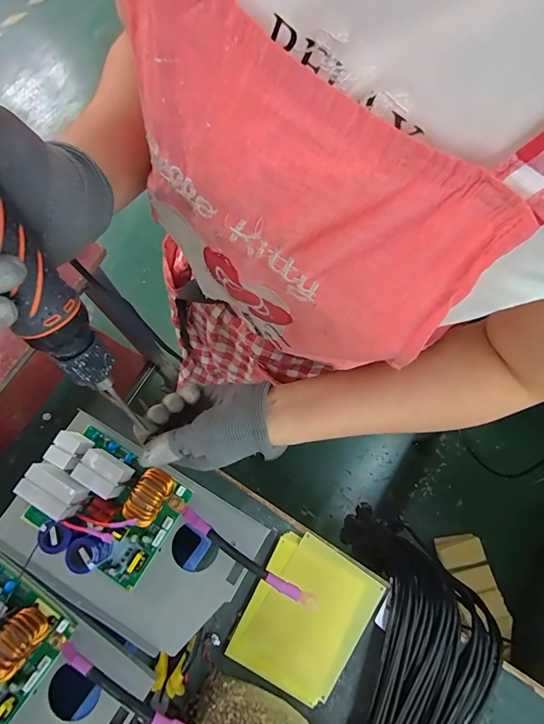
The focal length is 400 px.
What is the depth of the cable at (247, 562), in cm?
43.8
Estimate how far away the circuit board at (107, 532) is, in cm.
42.6
